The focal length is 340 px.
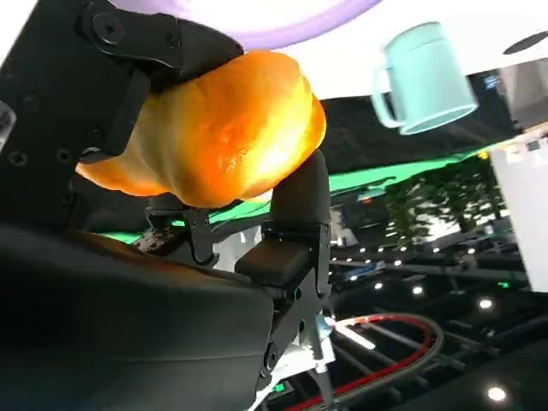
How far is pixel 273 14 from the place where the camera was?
236 mm

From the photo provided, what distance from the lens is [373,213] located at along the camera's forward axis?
3.437m

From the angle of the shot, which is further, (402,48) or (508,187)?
(508,187)

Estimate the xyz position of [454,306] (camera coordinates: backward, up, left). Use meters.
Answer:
(-4.706, -1.381, -2.540)

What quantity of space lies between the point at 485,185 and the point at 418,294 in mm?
2030

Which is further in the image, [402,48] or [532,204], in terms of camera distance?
[532,204]

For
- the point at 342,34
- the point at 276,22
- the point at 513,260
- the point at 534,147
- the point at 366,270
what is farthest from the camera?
the point at 366,270

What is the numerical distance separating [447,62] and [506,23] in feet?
0.436

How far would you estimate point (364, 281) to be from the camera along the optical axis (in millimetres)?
5361

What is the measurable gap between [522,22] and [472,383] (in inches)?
144.47

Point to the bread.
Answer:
(218, 128)

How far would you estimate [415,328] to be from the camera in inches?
191.94

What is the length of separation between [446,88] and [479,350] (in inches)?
166.82

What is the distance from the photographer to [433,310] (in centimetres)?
481.6

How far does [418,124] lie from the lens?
0.386m

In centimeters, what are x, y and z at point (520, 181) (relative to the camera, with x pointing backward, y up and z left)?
(-202.4, 16.3, -149.7)

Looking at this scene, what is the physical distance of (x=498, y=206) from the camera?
368.8cm

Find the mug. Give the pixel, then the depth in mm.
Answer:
[424,77], 337 mm

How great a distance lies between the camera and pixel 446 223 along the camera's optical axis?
3.980 m
